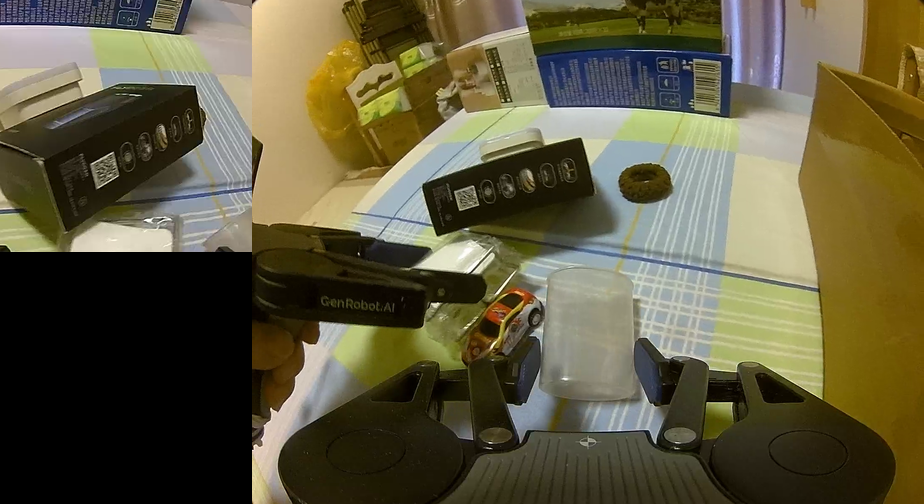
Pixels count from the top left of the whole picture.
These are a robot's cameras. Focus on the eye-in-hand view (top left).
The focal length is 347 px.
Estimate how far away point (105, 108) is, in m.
0.222
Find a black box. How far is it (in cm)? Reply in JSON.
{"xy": [95, 152], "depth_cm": 18.8}
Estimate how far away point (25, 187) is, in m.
0.196
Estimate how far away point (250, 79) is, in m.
0.413
